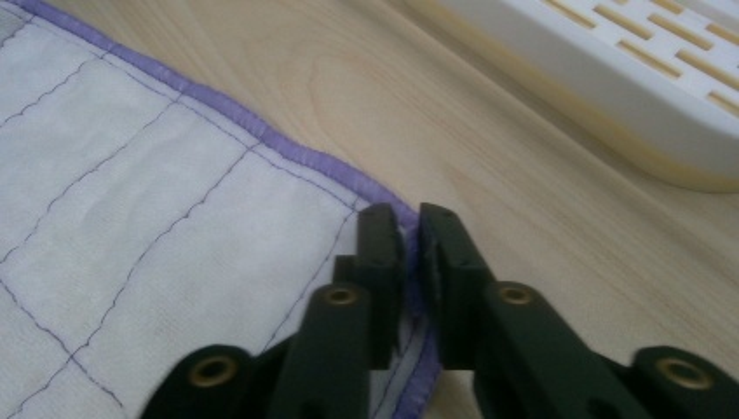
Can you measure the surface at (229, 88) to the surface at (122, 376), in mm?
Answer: 105 mm.
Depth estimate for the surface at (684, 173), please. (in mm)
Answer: 114 mm.
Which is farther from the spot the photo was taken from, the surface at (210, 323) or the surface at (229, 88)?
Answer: The surface at (229, 88).
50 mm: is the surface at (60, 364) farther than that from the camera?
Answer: Yes.
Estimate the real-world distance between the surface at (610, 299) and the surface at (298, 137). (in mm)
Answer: 111 mm.
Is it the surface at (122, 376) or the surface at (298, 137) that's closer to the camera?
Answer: The surface at (122, 376).
